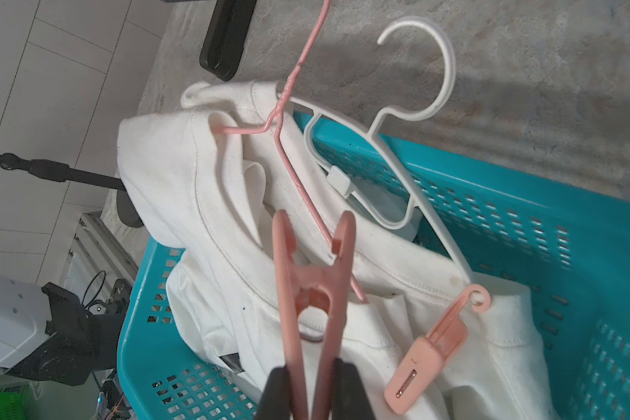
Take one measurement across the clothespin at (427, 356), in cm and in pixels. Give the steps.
Actual span: about 7.7 cm
Edge pixels: (388, 406), (483, 287)
Apparent span = sqrt((483 - 388)^2 + (406 - 287)^2) = 152 px
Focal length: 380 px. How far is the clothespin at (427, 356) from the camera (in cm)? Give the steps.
Depth = focal length * actual span / apparent span = 380 * 7.7 / 152 = 19.2 cm
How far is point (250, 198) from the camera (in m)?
0.27
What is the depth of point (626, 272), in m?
0.16
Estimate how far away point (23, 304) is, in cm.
39.7
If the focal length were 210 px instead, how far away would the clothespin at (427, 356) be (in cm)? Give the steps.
Depth = focal length * actual span / apparent span = 210 * 7.7 / 152 = 10.6 cm
